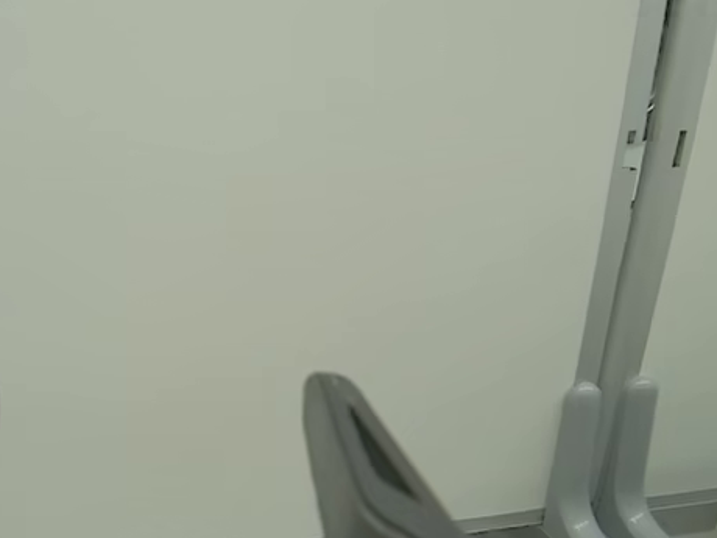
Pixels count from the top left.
How far back is the spot at (580, 471) relative to the spot at (133, 128), as seen by the camera? No need to be exact. Answer: 278 millimeters
I'd like to know the distance between the spot at (220, 407) and the spot at (245, 428). No need to be exact. Answer: 36 millimeters
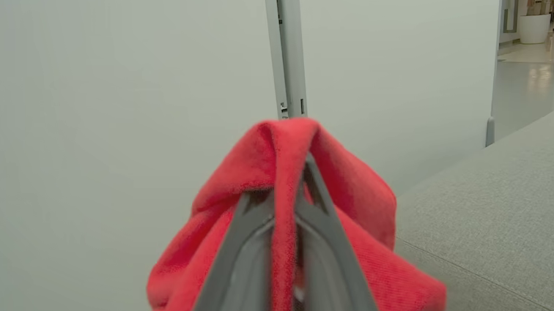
How far back is the spot at (517, 176) relative to the spot at (24, 189), as seen by the camera? No need to be exact. Answer: 111 millimeters
I'd like to know the distance between the spot at (504, 175) and the partition wall near (24, 107). No need to be exact. Answer: 752 millimeters
